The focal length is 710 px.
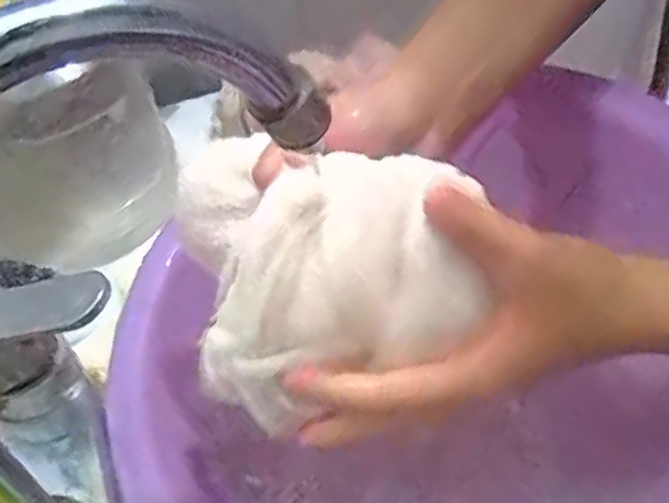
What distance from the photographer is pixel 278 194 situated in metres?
0.295

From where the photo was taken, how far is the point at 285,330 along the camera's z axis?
28.4cm

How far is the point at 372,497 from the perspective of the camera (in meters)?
0.381

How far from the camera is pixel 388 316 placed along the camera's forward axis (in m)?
0.267

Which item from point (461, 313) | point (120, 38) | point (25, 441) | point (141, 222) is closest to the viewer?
point (120, 38)

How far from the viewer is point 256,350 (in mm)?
289

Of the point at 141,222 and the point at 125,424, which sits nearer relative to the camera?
the point at 125,424

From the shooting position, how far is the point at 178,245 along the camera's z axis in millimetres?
444

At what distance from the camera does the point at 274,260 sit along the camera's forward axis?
285mm

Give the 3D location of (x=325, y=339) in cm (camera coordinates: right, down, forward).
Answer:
(-0.4, 3.5, 28.0)

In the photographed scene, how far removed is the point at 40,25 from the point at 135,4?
0.025 m

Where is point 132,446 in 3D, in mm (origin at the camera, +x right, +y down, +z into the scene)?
(-108, 105, 381)

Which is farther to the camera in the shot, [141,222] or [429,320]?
[141,222]

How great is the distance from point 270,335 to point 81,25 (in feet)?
0.474

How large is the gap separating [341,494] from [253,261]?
15.9 centimetres

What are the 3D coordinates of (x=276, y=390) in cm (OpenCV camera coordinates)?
(-2.4, 5.8, 29.9)

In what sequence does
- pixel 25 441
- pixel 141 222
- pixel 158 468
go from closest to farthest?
1. pixel 25 441
2. pixel 158 468
3. pixel 141 222

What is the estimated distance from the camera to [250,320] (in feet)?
0.957

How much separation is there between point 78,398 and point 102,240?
139 mm

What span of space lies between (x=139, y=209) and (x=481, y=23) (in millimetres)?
253

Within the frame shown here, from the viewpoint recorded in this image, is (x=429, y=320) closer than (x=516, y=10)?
Yes

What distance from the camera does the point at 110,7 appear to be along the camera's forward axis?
18.3cm

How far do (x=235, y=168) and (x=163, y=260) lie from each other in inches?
5.41
